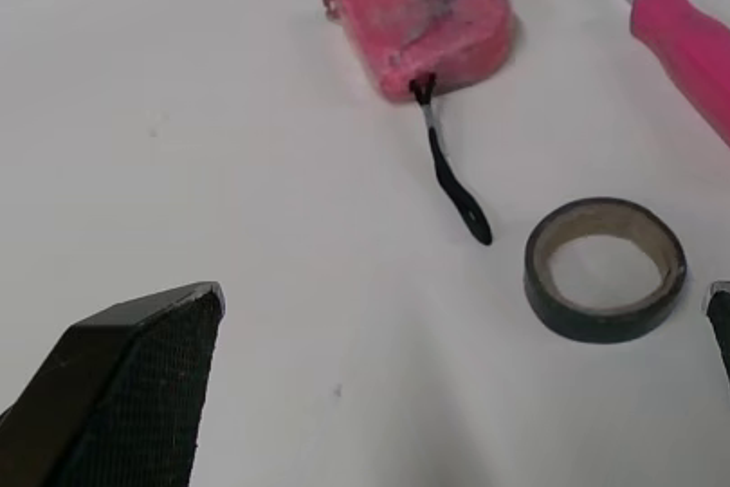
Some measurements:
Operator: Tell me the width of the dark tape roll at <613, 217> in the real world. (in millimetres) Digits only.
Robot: 41
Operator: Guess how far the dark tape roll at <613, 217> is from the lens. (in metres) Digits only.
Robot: 0.197
